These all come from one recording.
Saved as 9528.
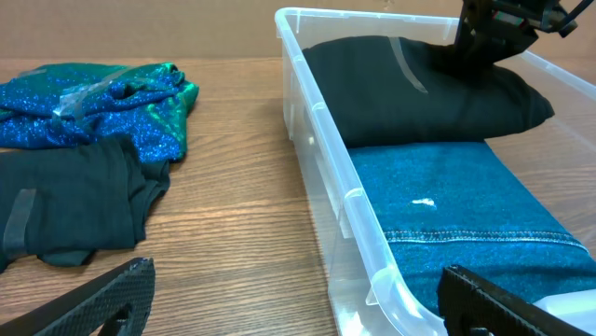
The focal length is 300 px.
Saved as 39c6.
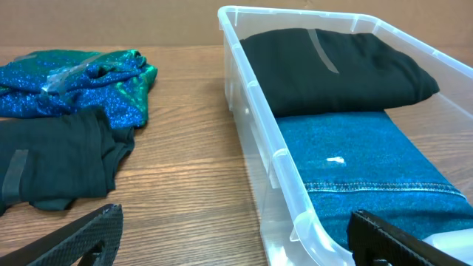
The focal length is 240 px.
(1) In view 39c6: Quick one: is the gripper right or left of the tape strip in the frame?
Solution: right
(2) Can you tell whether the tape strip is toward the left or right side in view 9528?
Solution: left
